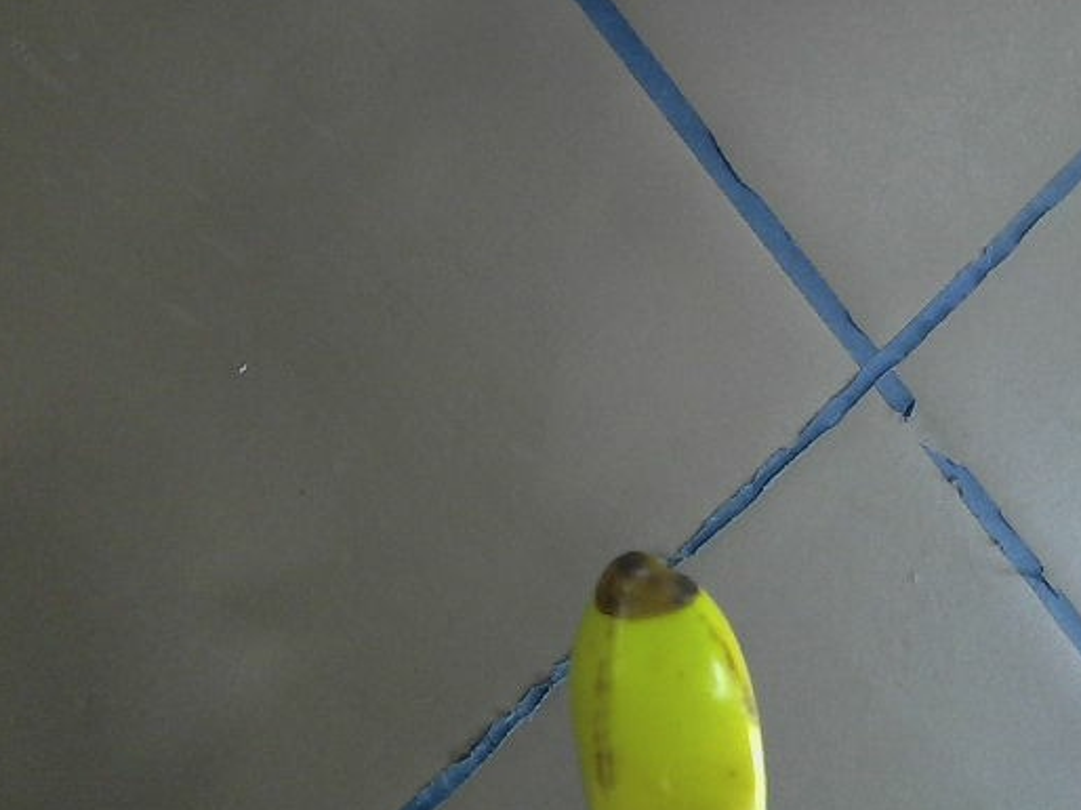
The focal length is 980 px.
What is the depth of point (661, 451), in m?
0.361
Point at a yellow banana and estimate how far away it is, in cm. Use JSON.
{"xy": [665, 705], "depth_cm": 15.2}
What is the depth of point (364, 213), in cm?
31.9
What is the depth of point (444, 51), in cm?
31.8
